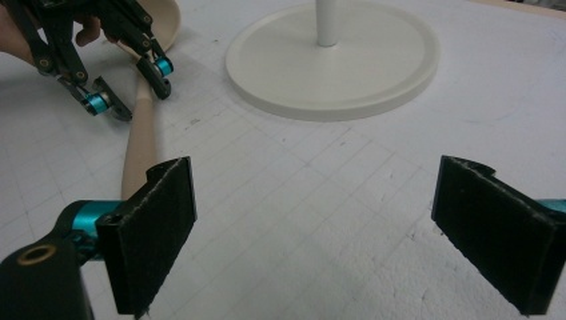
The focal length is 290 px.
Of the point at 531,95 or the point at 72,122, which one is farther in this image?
the point at 72,122

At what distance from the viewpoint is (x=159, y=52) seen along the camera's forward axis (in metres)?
0.262

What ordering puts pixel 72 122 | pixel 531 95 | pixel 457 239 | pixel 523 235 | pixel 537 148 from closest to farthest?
pixel 523 235 → pixel 457 239 → pixel 537 148 → pixel 531 95 → pixel 72 122

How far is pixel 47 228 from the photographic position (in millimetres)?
194

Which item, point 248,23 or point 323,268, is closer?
point 323,268

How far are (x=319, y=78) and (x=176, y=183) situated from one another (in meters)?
0.194

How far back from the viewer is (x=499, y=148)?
0.631ft

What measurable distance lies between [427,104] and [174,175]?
0.697 ft

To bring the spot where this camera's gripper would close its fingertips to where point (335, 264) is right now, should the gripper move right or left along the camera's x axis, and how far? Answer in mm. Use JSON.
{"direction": "right", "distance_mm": 20}

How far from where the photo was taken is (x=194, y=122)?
9.86 inches

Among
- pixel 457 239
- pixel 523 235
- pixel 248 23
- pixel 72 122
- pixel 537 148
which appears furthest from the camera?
pixel 248 23

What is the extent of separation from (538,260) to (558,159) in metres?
0.169

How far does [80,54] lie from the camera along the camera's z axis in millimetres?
367

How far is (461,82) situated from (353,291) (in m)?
0.201

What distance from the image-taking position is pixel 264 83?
257mm

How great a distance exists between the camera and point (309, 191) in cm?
18.8

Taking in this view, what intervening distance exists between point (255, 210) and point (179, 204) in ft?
0.325

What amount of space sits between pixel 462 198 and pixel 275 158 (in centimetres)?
14.0

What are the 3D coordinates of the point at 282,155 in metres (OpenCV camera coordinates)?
(0.000, -0.004, 0.212)

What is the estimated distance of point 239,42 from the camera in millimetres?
315

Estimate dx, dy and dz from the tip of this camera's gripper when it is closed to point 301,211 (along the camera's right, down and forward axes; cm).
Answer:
(0.3, 2.3, 6.7)

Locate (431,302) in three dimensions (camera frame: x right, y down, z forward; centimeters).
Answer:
(7.2, 6.8, 13.7)

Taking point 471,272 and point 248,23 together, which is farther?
point 248,23

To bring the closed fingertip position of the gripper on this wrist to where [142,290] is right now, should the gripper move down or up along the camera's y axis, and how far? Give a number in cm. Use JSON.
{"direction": "down", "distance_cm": 2.2}

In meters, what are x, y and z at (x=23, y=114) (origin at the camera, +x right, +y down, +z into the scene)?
(-0.262, -0.047, 0.292)

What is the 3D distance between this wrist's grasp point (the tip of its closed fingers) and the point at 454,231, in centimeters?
5.2

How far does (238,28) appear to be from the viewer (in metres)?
0.362
